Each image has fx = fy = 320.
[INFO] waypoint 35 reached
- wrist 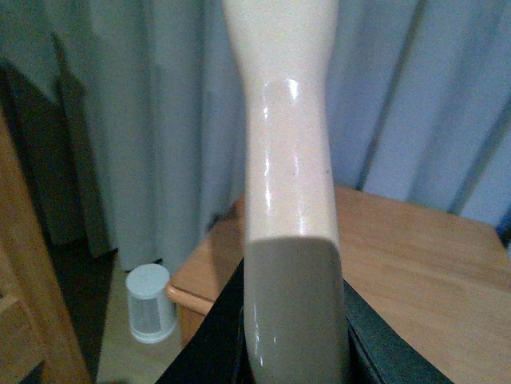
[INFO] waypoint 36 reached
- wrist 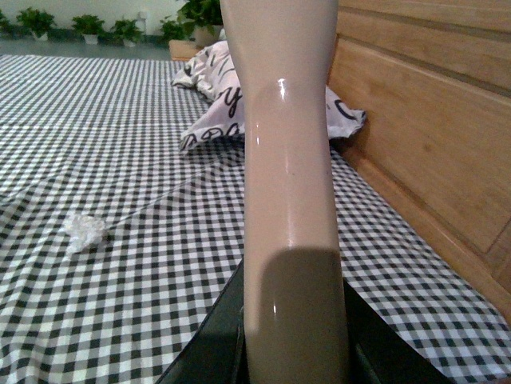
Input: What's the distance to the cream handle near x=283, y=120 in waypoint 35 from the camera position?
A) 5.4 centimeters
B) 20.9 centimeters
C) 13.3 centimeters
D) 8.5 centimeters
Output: D) 8.5 centimeters
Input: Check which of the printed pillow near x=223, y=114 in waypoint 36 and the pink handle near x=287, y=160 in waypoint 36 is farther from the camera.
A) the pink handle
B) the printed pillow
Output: B) the printed pillow
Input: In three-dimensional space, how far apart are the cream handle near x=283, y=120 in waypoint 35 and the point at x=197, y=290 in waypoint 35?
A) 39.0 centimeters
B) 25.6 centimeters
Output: A) 39.0 centimeters
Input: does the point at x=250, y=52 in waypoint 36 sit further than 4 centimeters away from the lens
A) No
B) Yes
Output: B) Yes
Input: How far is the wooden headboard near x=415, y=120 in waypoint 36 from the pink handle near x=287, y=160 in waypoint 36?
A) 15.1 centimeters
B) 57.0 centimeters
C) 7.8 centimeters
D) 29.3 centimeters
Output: B) 57.0 centimeters
